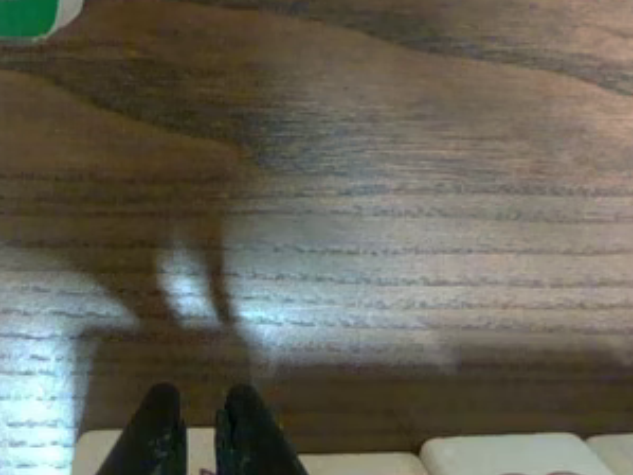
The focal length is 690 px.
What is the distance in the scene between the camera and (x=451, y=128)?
109 mm

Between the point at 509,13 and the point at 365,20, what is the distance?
0.022m

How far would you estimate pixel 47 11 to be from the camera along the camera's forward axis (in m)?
0.061

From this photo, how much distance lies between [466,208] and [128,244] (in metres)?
0.054

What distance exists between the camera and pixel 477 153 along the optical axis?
11.1cm

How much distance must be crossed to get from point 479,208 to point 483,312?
1.9 centimetres

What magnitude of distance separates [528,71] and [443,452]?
6.5 cm

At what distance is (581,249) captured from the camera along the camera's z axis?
123 mm

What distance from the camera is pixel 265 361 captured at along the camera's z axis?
0.116 meters

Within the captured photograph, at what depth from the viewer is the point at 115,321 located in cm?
10.7

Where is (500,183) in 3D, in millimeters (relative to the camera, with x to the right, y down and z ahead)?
(28, -9, 114)

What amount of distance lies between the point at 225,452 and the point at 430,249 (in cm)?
5.1

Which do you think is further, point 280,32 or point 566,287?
point 566,287

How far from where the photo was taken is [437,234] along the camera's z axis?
0.115m

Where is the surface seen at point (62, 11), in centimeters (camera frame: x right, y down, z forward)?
(-2.5, -2.2, 6.3)

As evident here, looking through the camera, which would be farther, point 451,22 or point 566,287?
point 566,287

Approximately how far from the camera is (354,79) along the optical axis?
0.102 metres

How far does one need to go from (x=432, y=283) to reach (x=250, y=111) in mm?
42

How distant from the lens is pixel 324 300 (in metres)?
0.114

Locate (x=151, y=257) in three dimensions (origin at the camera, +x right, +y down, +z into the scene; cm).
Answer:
(-2.6, 0.3, 10.4)

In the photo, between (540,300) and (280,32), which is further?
(540,300)
